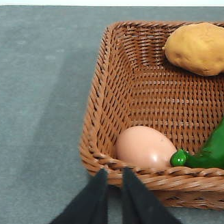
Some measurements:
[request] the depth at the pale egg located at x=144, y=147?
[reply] around 244 millimeters
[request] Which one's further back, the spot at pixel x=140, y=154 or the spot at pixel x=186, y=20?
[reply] the spot at pixel x=186, y=20
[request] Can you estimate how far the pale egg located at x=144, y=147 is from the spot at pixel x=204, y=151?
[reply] around 52 millimeters
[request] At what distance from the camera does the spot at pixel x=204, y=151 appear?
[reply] around 255 millimeters
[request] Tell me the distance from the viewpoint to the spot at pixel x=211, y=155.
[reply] around 250 millimeters
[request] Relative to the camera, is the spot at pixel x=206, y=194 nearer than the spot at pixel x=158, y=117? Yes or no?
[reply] yes
